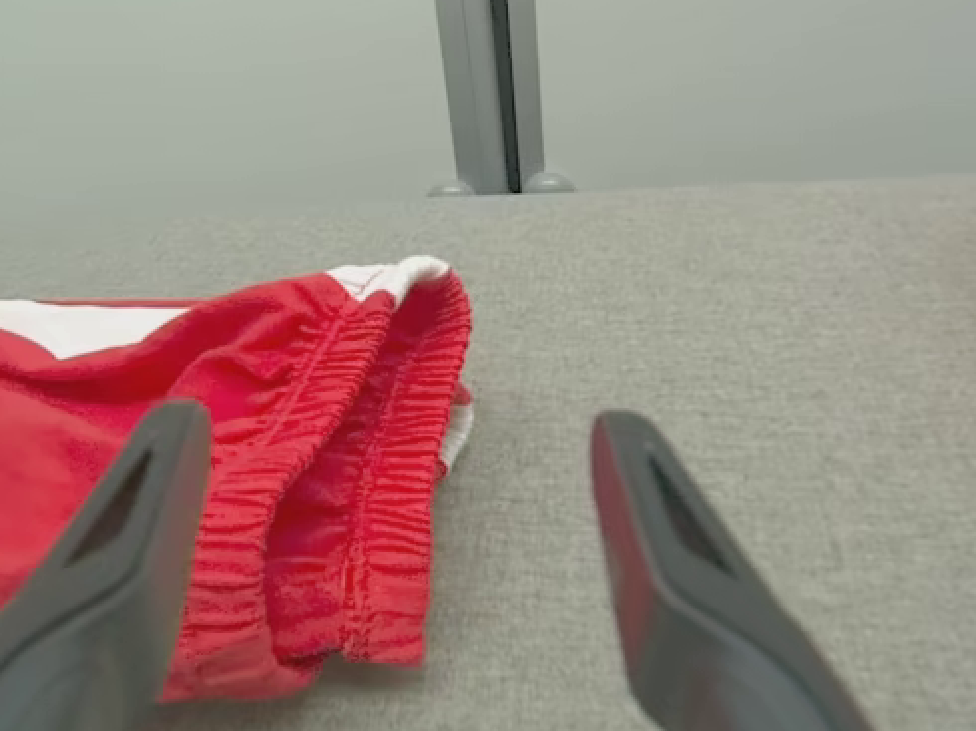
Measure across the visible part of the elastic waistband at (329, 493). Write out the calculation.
Real span ≈ 8.8 cm
Edges: (290, 691), (368, 298)
Span in pixels = √((368 - 290)² + (691 - 298)²) = 401 px
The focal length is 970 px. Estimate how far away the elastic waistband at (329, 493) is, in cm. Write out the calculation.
Depth = focal length × real span / span in pixels = 970 × 8.8 / 401 = 21.3 cm
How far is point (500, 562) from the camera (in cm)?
22.2
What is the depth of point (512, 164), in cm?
71.3
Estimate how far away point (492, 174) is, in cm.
71.1
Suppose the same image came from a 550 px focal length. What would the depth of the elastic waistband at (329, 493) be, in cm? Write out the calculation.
Depth = focal length × real span / span in pixels = 550 × 8.8 / 401 = 12.1 cm
